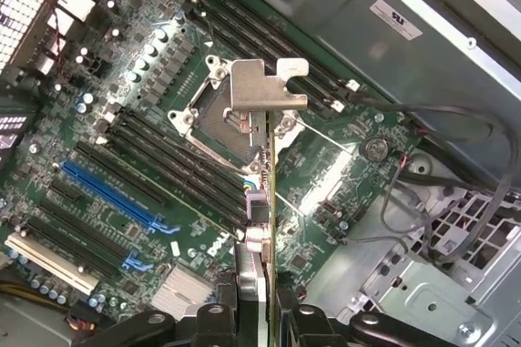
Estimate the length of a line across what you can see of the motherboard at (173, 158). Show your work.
Actual size: about 29.8 cm
Opposite edges: (36, 66), (325, 260)
Apparent size = sqrt((325 - 36)^2 + (260 - 66)^2) = 348 px
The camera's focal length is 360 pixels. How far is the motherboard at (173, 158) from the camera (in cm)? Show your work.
Distance from the camera = focal length * actual size / apparent size = 360 * 29.8 / 348 = 30.8 cm
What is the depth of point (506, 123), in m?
0.214
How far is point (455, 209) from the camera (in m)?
0.323
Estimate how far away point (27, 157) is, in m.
0.310
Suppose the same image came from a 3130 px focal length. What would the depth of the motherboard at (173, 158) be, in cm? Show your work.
Distance from the camera = focal length * actual size / apparent size = 3130 * 29.8 / 348 = 268.0 cm
